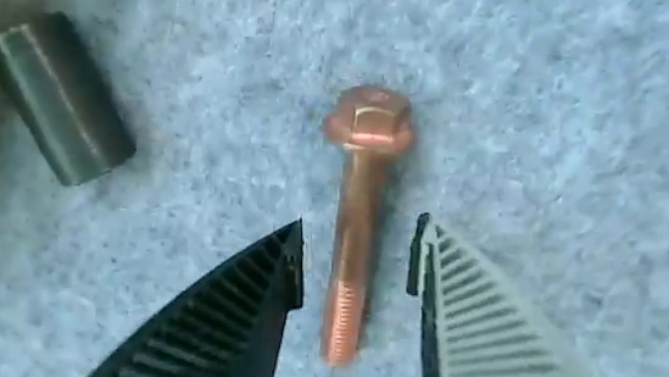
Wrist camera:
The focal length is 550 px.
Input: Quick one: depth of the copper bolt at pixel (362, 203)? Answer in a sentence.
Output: The distance from the camera to the copper bolt at pixel (362, 203) comes out to 12 cm.
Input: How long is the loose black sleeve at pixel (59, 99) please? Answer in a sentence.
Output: End to end, the loose black sleeve at pixel (59, 99) spans about 3 cm.
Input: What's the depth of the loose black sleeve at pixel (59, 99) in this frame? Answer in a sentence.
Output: The z-distance from the camera to the loose black sleeve at pixel (59, 99) is 11 cm.
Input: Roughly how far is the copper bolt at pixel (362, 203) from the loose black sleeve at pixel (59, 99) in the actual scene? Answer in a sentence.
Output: The distance from the copper bolt at pixel (362, 203) to the loose black sleeve at pixel (59, 99) is 7 cm.
